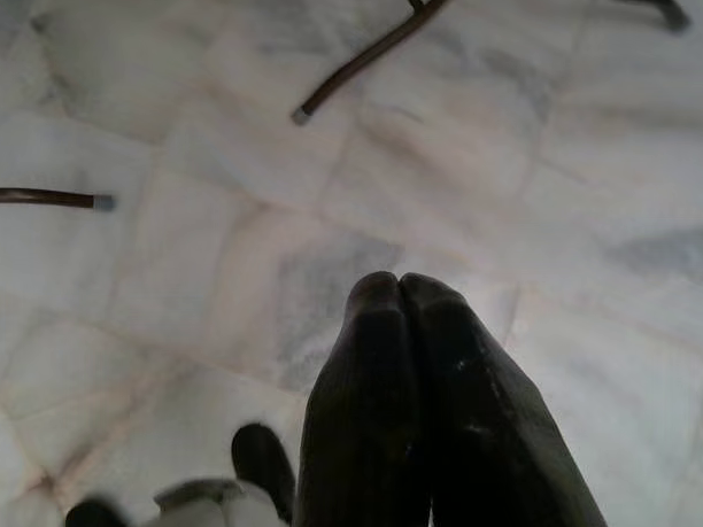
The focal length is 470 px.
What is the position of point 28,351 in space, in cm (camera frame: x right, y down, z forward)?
(-48.0, 13.1, 68.3)

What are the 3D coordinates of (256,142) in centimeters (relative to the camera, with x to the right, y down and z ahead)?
(-15.6, -20.0, 76.0)

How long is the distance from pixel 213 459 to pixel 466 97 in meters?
0.682

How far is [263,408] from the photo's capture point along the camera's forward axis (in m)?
0.659

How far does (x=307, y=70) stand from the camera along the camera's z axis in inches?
31.17

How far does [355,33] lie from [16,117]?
24.64 inches

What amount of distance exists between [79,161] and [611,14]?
97.9 cm

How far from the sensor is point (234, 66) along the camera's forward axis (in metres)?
0.817

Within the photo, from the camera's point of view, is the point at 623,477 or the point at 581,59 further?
the point at 581,59

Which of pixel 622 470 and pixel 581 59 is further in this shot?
pixel 581 59

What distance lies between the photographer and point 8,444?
0.658 metres

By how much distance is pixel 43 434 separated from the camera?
2.163ft

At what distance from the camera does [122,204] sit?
74.4 centimetres

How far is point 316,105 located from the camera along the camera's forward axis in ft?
2.352

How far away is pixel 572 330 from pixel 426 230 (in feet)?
0.842

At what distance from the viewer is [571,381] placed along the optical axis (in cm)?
65.9

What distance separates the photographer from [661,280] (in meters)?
0.683

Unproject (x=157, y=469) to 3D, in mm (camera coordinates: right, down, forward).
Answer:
(-271, 288, 646)

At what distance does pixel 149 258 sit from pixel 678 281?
79.6 centimetres

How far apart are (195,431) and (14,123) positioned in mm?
644
